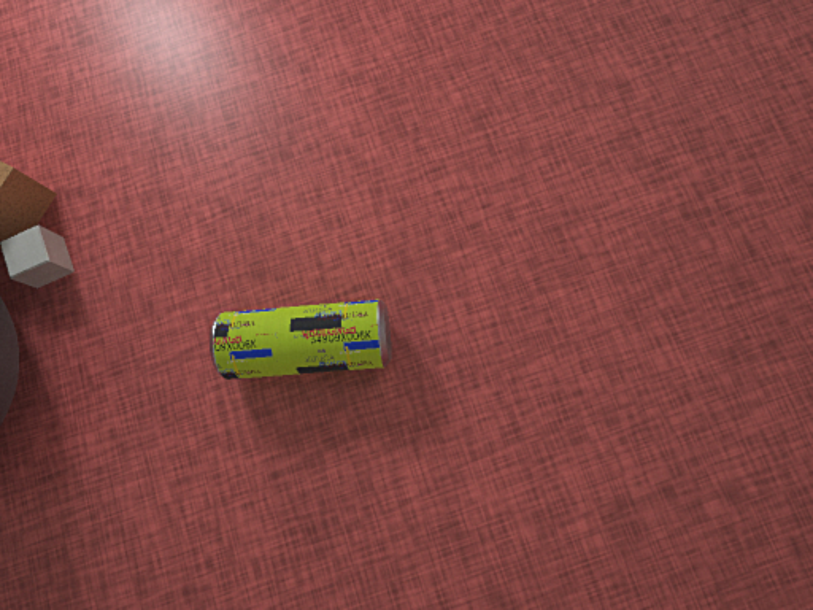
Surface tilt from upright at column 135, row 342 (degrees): 90
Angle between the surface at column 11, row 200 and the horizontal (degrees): 90
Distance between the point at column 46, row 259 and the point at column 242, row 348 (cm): 19
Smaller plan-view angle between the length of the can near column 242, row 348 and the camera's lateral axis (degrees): 4
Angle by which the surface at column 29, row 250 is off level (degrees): 0
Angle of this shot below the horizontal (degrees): 77
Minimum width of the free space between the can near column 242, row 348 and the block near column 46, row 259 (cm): 15
